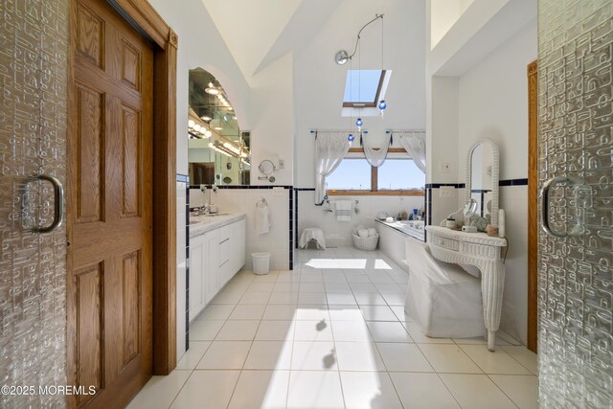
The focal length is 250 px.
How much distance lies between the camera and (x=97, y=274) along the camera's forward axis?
109cm

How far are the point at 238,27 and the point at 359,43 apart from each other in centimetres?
212

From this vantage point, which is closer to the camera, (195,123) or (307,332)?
(307,332)

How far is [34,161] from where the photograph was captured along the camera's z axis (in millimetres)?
740

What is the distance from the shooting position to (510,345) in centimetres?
181

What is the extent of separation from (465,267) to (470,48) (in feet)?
6.29

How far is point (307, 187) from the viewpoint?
5336 millimetres

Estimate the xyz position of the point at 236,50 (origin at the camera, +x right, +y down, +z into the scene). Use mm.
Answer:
(-846, -1853, 3014)

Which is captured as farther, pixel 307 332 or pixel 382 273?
pixel 382 273

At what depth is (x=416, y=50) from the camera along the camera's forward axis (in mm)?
4137

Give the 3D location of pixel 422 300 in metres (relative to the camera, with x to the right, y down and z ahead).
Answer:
(0.91, 0.75, 1.95)

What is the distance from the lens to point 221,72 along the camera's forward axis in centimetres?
253

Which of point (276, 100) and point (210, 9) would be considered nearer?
point (210, 9)

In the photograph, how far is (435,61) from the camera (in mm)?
2510

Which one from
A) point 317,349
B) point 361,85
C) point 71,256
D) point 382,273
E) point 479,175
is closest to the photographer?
point 71,256

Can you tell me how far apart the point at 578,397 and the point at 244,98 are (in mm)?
3687

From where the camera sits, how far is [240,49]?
3041 mm

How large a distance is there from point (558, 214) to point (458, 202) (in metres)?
1.89

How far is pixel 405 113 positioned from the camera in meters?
5.10

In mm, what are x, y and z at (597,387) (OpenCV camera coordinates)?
(796, 501, 687)

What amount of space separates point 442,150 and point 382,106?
1.24m

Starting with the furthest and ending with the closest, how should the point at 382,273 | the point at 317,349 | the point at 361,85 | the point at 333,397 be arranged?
1. the point at 361,85
2. the point at 382,273
3. the point at 317,349
4. the point at 333,397

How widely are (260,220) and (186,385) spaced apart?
7.13 feet
